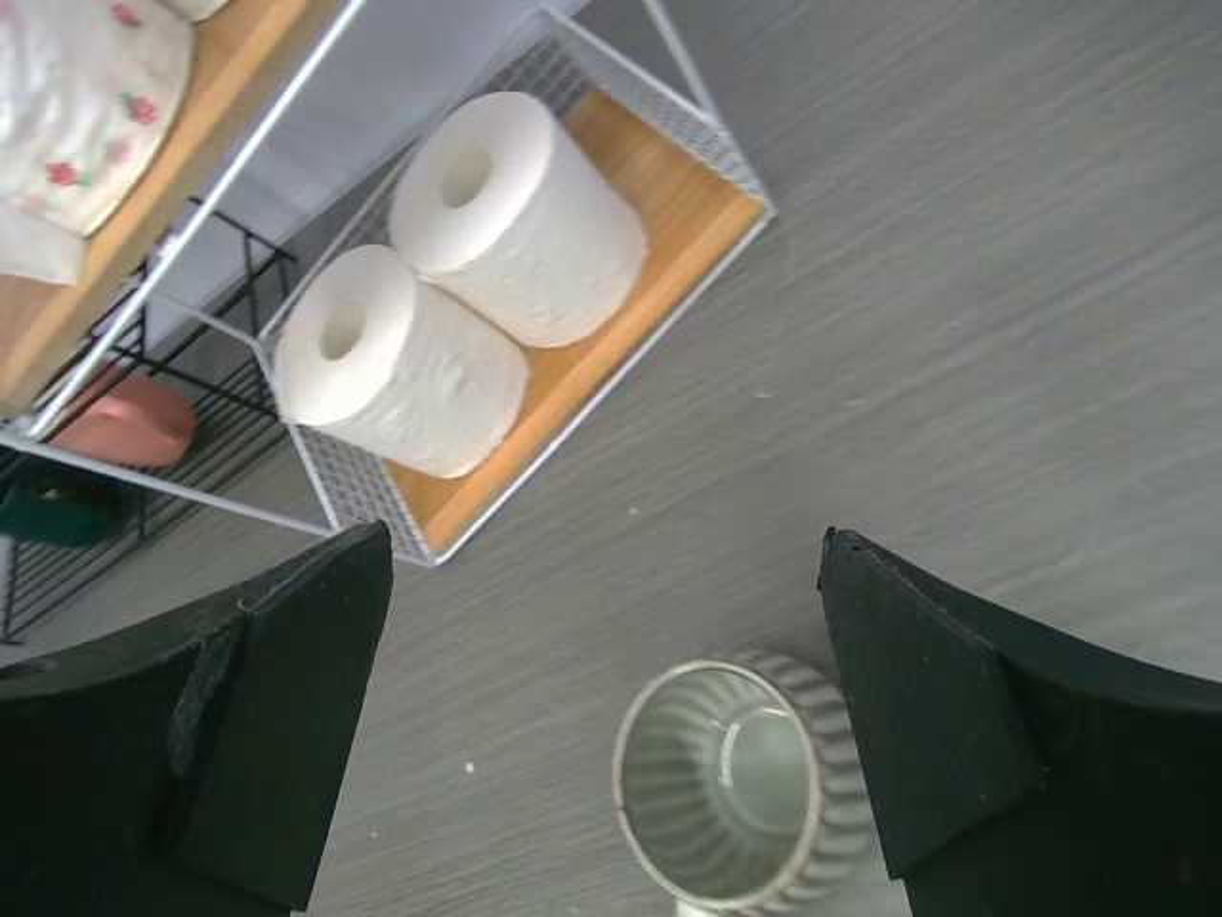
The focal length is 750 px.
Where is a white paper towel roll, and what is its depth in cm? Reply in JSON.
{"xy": [506, 218], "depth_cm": 37.0}
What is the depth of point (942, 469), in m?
0.344
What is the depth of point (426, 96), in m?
0.655
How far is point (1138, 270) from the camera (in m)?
0.326
